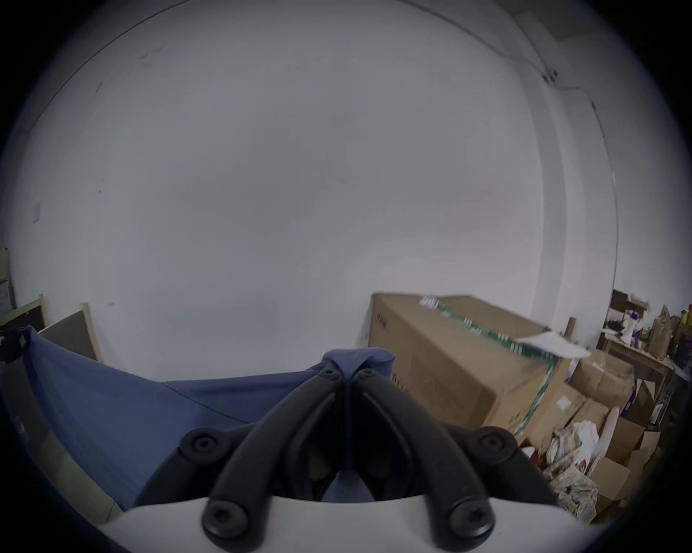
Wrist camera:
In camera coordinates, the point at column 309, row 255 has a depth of 73.3cm.
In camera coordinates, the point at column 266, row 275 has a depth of 70.8cm.
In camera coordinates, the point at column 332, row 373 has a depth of 9.2cm.
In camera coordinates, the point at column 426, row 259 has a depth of 85.6cm.
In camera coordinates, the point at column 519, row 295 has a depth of 112.5cm.
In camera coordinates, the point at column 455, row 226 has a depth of 86.2cm.
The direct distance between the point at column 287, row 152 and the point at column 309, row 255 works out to 39.6cm.
